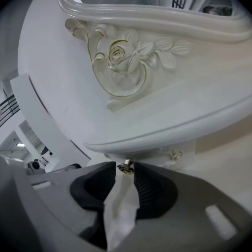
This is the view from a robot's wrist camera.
Between the small metal knob at column 125, row 167 and pixel column 82, row 62, the greater distance from the camera belongs to pixel column 82, row 62.
Out of pixel column 155, row 127 and pixel column 75, row 142, closest to the camera is pixel column 155, row 127.
Depth-wise, of pixel column 77, row 100 and pixel column 142, row 100, the nearer is pixel column 142, row 100.
Between pixel column 66, row 120 and pixel column 117, row 67, the object deeper in the scene is pixel column 66, row 120.
The distance separating the small metal knob at column 125, row 167 and pixel column 77, row 100 is roughly 13.8 inches.
